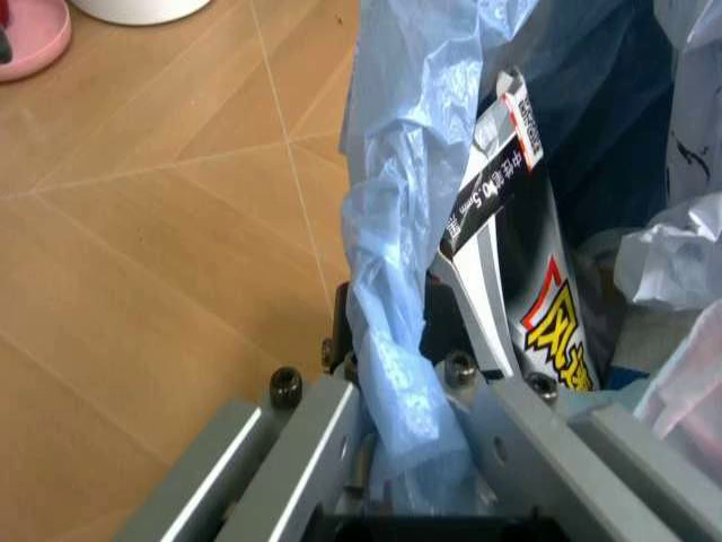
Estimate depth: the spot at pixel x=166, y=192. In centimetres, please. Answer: 60.4 cm
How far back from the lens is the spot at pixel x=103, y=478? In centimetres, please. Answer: 42.2 cm
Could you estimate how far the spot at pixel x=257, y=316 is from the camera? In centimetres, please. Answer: 53.1 cm
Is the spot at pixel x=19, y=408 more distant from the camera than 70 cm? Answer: No
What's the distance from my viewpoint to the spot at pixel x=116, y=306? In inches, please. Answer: 20.1 in
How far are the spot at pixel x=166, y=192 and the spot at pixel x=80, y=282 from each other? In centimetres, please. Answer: 15.9 cm
